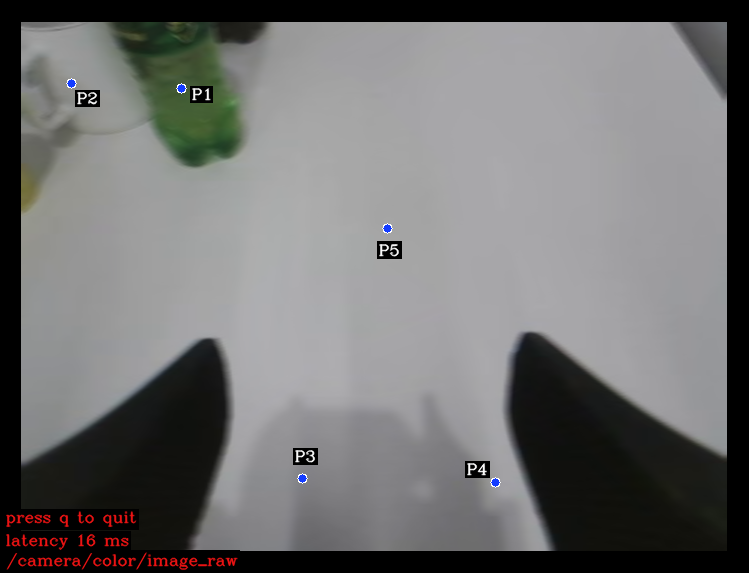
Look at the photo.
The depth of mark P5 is 356 mm.
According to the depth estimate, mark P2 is 357 mm from the camera.
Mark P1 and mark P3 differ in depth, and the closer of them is mark P3.
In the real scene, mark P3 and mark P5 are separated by 163 mm, point to point.
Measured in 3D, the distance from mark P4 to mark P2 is 354 mm.
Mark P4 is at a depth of 265 mm.
